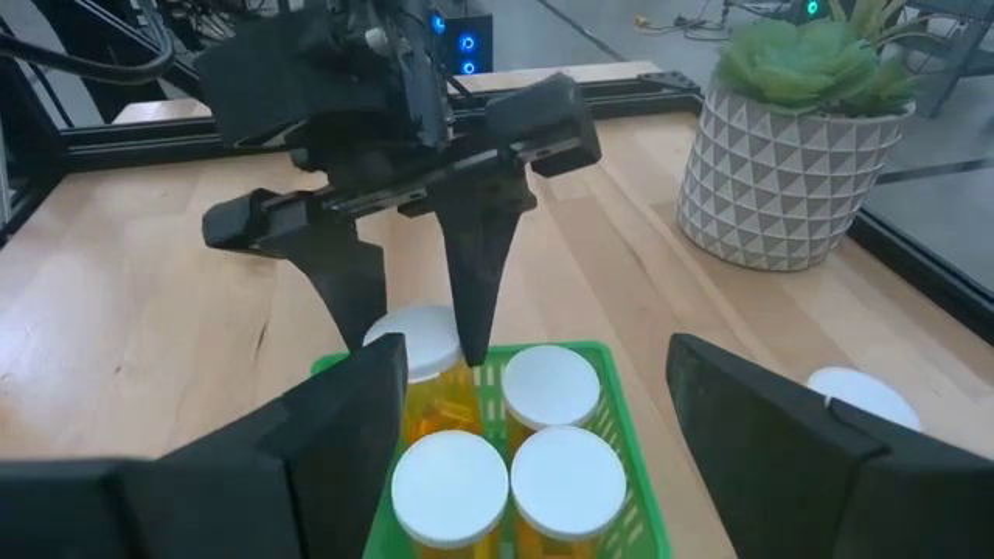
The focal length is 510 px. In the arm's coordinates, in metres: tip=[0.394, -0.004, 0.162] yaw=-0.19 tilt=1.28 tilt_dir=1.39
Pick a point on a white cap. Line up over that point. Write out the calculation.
White cap: at (567, 472)
Going straight down, the gripper lands: below the picture
Gap right in the picture: about 0.016 m
Gap up in the picture: about 0.035 m
Picture right, in the arm's axes = (cos(yaw), sin(yaw)) = (cos(-0.19), sin(-0.19)) = (0.982, -0.189)
Picture up, in the arm's axes = (-sin(yaw), cos(yaw)) = (0.189, 0.982)
Move = gap right * picture right + gap up * picture up = 0.016 * (0.982, -0.189) + 0.035 * (0.189, 0.982) = (0.022, 0.031) m
Goal = tip + move = (0.394, -0.004) + (0.022, 0.031) = (0.416, 0.027) m
Distance to move = sqrt(0.022^2 + 0.031^2) = 0.038 m
Already lined up (within 0.02 m)? 0.038 >= 0.02, so no
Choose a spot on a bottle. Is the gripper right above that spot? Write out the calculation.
Bottle: at (550, 385)
Going straight down, the gripper lands: below the picture
Gap right in the picture: about 0.013 m
Gap up in the picture: about 0.078 m
Picture right, in the arm's axes = (cos(yaw), sin(yaw)) = (cos(-0.19), sin(-0.19)) = (0.982, -0.189)
Picture up, in the arm's axes = (-sin(yaw), cos(yaw)) = (0.189, 0.982)
Move = gap right * picture right + gap up * picture up = 0.013 * (0.982, -0.189) + 0.078 * (0.189, 0.982) = (0.028, 0.074) m
Goal = tip + move = (0.394, -0.004) + (0.028, 0.074) = (0.422, 0.070) m
Distance to move = sqrt(0.028^2 + 0.074^2) = 0.079 m
Lined up (within 0.02 m)? 0.079 >= 0.02, so no
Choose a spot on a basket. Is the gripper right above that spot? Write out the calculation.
Basket: at (640, 527)
Going straight down, the gripper lands: below the picture
Gap right in the picture: about 0.044 m
Gap up in the picture: about 0.022 m
Picture right, in the arm's axes = (cos(yaw), sin(yaw)) = (cos(-0.19), sin(-0.19)) = (0.982, -0.189)
Picture up, in the arm's axes = (-sin(yaw), cos(yaw)) = (0.189, 0.982)
Move = gap right * picture right + gap up * picture up = 0.044 * (0.982, -0.189) + 0.022 * (0.189, 0.982) = (0.047, 0.013) m
Goal = tip + move = (0.394, -0.004) + (0.047, 0.013) = (0.441, 0.009) m
Distance to move = sqrt(0.047^2 + 0.013^2) = 0.049 m
Lined up (within 0.02 m)? 0.049 >= 0.02, so no
